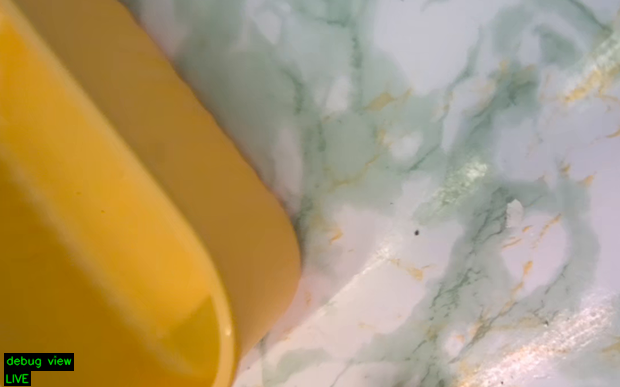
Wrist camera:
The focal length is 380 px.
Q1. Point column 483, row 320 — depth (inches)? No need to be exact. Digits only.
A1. 6

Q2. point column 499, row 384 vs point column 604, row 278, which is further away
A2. point column 499, row 384

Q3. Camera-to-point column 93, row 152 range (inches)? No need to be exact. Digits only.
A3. 10

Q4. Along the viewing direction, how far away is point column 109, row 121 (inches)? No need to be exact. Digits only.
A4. 6

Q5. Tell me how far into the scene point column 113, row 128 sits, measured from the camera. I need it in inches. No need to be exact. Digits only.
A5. 6

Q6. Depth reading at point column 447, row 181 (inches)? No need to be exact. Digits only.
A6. 6

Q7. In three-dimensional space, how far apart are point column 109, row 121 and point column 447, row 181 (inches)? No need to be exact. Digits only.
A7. 5

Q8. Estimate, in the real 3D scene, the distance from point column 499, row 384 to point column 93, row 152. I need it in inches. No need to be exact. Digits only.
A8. 10

